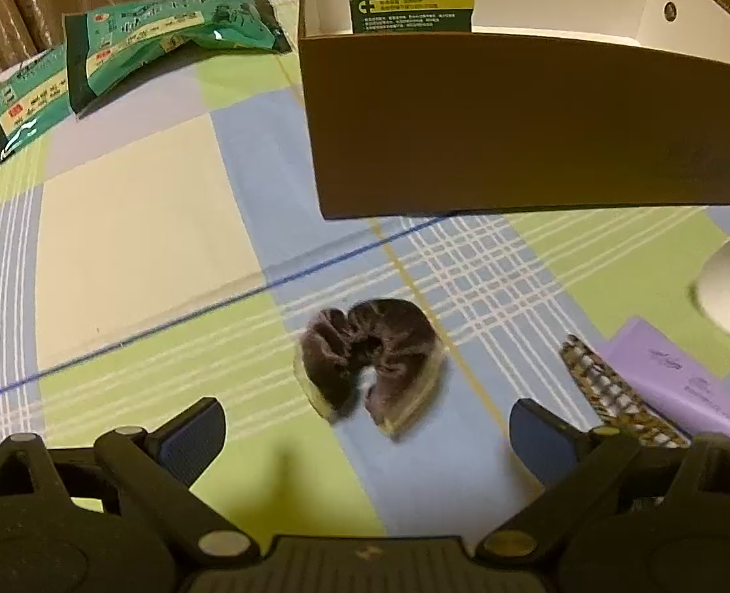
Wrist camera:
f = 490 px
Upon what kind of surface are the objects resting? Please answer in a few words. A multicoloured checked cloth
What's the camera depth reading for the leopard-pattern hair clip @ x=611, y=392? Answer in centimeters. 20.7 cm.
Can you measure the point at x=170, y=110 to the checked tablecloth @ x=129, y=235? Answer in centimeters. 13.2 cm.
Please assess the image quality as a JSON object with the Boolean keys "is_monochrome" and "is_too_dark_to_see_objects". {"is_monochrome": false, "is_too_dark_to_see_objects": false}
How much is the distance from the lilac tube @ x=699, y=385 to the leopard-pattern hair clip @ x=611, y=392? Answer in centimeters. 4.8 cm.
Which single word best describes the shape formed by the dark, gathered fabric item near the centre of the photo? Horseshoe
